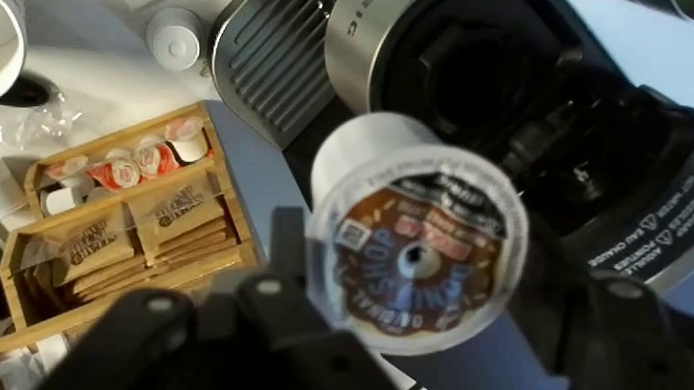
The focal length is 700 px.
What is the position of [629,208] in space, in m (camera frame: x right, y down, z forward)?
(0.113, 0.005, 0.297)

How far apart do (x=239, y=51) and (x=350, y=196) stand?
18.07 inches

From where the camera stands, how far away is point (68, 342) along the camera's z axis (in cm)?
38.5

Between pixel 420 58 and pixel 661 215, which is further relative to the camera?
pixel 420 58

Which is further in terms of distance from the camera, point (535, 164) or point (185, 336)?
point (535, 164)

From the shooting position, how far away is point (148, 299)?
114 millimetres

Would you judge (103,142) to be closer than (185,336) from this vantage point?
No

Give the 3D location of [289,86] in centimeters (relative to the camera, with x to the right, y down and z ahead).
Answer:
(-5.1, -9.5, 60.8)

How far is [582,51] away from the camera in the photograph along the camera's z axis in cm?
38.1

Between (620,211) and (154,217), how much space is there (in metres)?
0.31

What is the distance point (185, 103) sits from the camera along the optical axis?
24.73 inches

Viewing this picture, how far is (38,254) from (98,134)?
0.549 feet

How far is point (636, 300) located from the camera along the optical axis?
0.13 meters

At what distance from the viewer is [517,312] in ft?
0.53

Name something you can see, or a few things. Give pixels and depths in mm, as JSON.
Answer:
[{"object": "coffee pod", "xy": [418, 245], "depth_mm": 154}, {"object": "small whitish cup", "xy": [175, 40], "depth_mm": 555}, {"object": "coffee maker", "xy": [399, 15], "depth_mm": 341}]

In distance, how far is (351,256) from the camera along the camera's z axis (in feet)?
0.50

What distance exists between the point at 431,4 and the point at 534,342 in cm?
23.1

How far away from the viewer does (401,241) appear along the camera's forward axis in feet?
0.50
